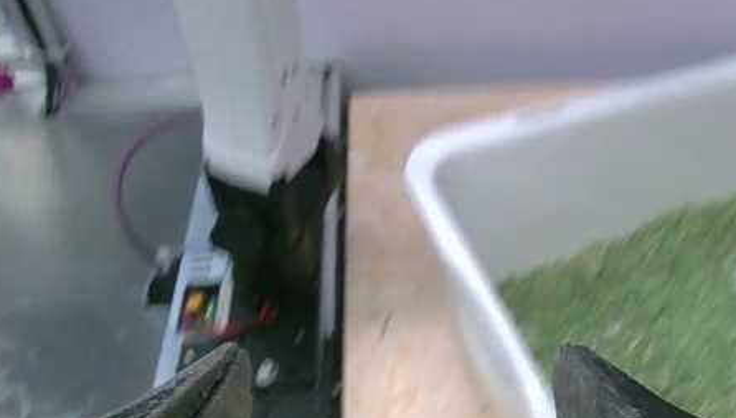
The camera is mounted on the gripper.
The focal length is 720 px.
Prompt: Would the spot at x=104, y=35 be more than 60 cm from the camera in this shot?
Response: Yep.

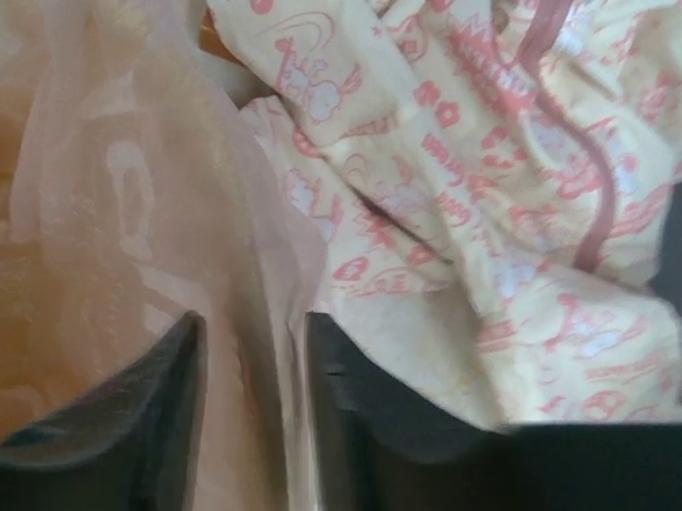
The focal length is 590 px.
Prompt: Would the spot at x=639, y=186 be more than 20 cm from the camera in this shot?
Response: Yep.

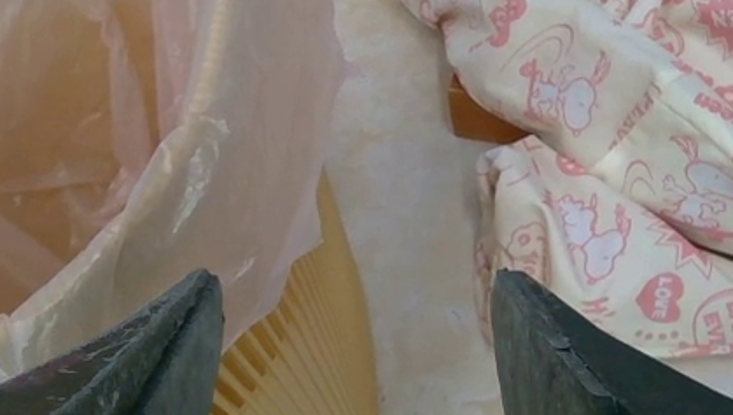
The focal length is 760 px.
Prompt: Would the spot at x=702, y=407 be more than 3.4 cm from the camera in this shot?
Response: Yep.

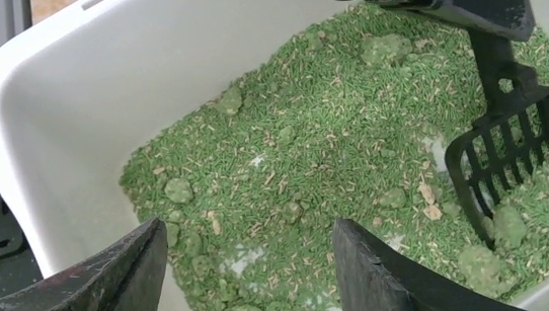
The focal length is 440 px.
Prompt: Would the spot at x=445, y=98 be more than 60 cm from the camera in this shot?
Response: Nope.

